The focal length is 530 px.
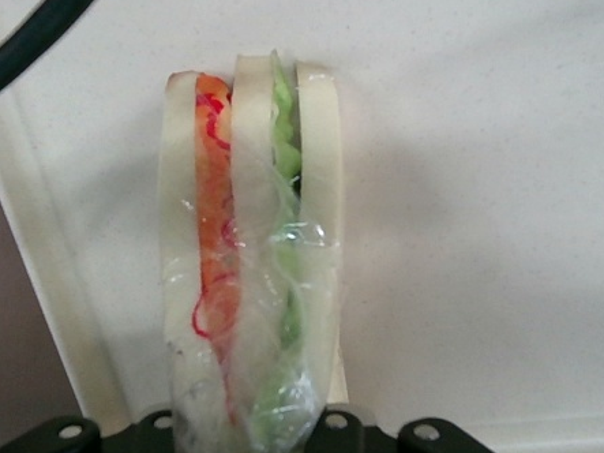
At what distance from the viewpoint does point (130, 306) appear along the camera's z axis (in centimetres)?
20.3

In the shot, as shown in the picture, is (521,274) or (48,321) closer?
(521,274)

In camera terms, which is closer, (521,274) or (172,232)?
(172,232)

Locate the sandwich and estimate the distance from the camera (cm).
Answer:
[250, 284], 11.8 cm

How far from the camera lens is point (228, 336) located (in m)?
0.11

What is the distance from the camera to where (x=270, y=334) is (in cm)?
11.4

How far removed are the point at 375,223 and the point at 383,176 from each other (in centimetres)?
1.6

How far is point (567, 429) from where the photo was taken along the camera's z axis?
0.19 meters

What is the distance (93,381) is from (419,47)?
0.18m

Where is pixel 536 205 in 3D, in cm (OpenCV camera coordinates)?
(7.5, -0.7, 16.7)

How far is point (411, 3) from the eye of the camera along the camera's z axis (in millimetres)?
153

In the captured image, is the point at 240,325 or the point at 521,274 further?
the point at 521,274

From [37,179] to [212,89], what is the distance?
0.290 feet

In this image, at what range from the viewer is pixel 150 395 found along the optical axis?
21.6 centimetres

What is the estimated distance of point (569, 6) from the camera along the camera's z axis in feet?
0.48

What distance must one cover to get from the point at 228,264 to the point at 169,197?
0.02 m

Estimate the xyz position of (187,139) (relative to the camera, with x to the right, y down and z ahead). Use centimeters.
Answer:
(-2.9, -2.2, 13.5)

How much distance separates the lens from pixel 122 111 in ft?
0.58
